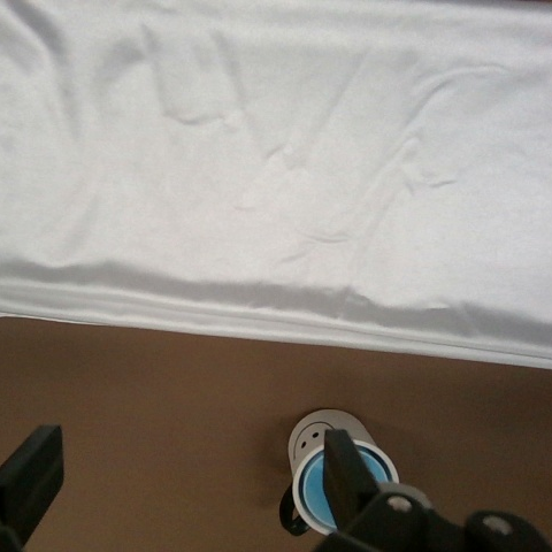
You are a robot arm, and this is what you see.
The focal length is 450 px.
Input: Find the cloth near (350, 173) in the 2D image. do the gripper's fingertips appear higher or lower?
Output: Lower
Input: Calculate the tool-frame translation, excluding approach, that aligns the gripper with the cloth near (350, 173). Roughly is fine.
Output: Right by 0.14 m, up by 0.15 m
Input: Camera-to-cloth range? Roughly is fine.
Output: Around 0.45 m
